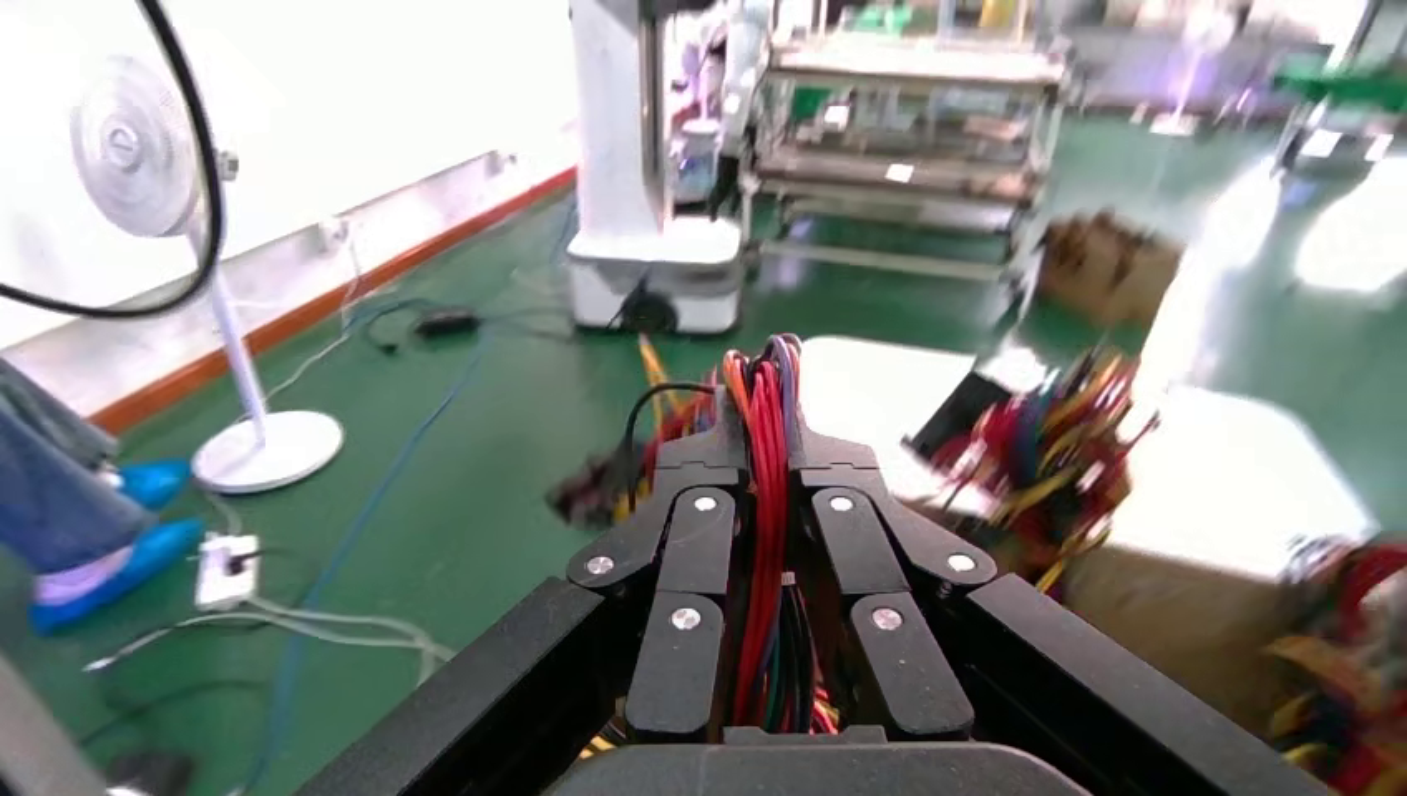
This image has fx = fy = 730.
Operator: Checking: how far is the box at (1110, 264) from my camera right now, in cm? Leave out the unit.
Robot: 280
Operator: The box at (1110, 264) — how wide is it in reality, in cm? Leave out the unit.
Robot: 50
